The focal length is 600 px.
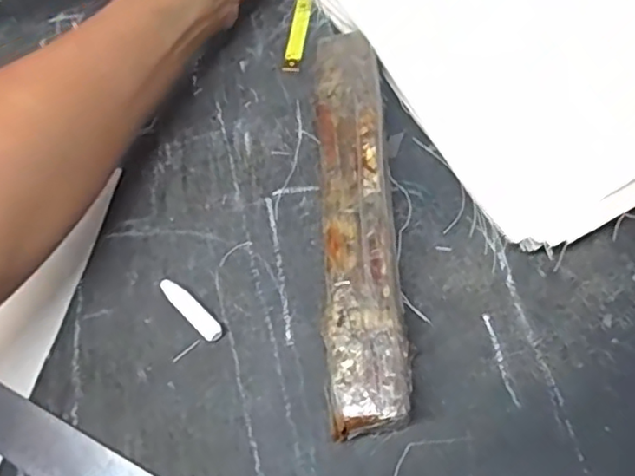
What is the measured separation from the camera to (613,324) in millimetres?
322

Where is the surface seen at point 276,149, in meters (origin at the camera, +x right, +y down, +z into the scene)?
(-0.028, -0.060, 0.413)

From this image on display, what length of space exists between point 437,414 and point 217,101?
0.27 metres

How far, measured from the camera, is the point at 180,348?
0.35m

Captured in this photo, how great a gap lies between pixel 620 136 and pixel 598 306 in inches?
10.58

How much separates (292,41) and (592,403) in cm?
32.3

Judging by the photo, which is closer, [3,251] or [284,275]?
[3,251]

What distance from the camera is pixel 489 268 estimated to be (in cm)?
34.8

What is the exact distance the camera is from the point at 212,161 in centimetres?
41.7

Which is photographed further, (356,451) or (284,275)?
(284,275)

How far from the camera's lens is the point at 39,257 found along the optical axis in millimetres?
323

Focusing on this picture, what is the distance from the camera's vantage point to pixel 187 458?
325 mm

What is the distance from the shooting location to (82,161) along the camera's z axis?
332 millimetres

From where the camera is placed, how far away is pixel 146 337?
0.36 meters

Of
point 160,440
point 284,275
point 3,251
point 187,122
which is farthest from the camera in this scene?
point 187,122

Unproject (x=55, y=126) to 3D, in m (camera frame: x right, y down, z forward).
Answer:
(-0.133, -0.057, 0.319)

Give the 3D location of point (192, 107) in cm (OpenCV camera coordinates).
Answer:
(-9.0, -9.5, 44.6)

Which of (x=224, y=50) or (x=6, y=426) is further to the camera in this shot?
(x=224, y=50)

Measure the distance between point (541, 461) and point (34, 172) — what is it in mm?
291

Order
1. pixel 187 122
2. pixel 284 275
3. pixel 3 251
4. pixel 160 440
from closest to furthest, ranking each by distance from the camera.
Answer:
1. pixel 3 251
2. pixel 160 440
3. pixel 284 275
4. pixel 187 122

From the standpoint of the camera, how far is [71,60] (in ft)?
1.08

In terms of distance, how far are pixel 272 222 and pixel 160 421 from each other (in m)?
0.13

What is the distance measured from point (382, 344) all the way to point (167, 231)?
0.554 feet
